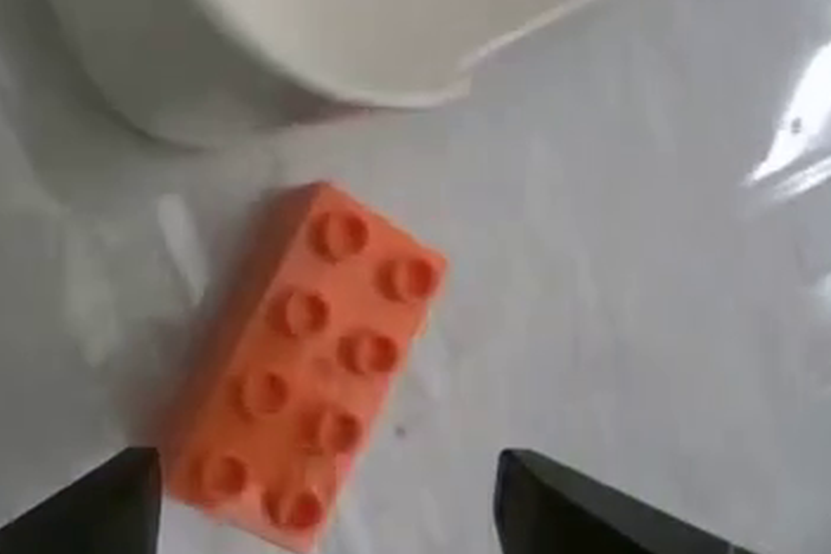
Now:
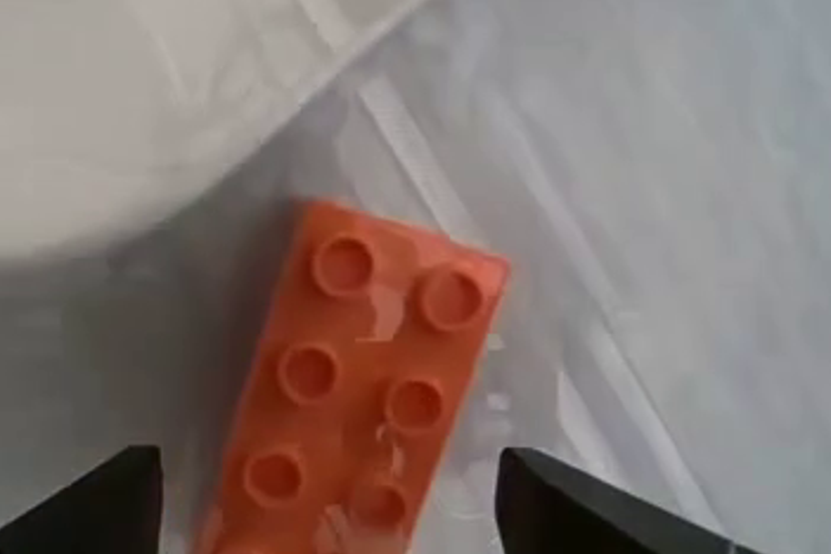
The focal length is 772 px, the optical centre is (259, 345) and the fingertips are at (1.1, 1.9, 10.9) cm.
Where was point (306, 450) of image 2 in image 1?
[295, 374]
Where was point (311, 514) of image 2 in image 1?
[289, 428]
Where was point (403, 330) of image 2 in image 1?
[377, 295]
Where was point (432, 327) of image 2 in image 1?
[398, 297]
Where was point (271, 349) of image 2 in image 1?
[281, 290]
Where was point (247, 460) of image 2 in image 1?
[247, 377]
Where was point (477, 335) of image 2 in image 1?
[422, 310]
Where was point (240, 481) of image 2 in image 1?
[238, 394]
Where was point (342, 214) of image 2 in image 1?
[351, 199]
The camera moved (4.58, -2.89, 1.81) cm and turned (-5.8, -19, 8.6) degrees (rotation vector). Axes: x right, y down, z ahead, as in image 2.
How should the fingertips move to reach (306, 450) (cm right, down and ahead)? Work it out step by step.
Match in image 1: (295, 374)
Lens distortion: small
Without the rotation = (295, 374) rotated by (5.8, 19, -8.6) degrees = (563, 268)
Shift in x = 563 − 306 = 257 px
Pixels from centre = 563 − 259 = 304 px
Depth = (focal length × move right − pixels from centre × move ahead) ÷ shift = (772 × 4.58 − 304 × 1.81) ÷ 257 = (3535.76 − 550.24) ÷ 257 = 2985.52 ÷ 257 = 11.6 cm
Right of the camera = (x − centre x) × depth ÷ focal length = (306 − 259) × 11.6 ÷ 772 = 0.7 cm
Down from the camera = (y − centre y) × depth ÷ focal length = (450 − 345) × 11.6 ÷ 772 = 1.6 cm
From the fingertips = (right, down, depth) − fingertips = (0.7, 1.6, 11.6) − (1.1, 1.9, 10.9) = (-0.4, -0.3, 0.7) cm
Would the fingertips close on that exact spot? maybe
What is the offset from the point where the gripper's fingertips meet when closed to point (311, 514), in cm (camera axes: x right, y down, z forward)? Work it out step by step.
Match in image 1: (289, 428)
Lens distortion: small
Without the rotation = (289, 428) rotated by (5.8, 19, -8.6) degrees = (564, 326)
Shift in x = 564 − 311 = 253 px
Pixels from centre = 564 − 259 = 305 px
Depth = (focal length × move right − pixels from centre × move ahead) ÷ shift = (772 × 4.58 − 305 × 1.81) ÷ 253 = (3535.76 − 552.05) ÷ 253 = 2983.71 ÷ 253 = 11.8 cm
Right of the camera = (x − centre x) × depth ÷ focal length = (311 − 259) × 11.8 ÷ 772 = 0.8 cm
Down from the camera = (y − centre y) × depth ÷ focal length = (514 − 345) × 11.8 ÷ 772 = 2.6 cm
From the fingertips = (right, down, depth) − fingertips = (0.8, 2.6, 11.8) − (1.1, 1.9, 10.9) = (-0.3, 0.7, 0.9) cm
Would the fingertips close on that exact spot? maybe
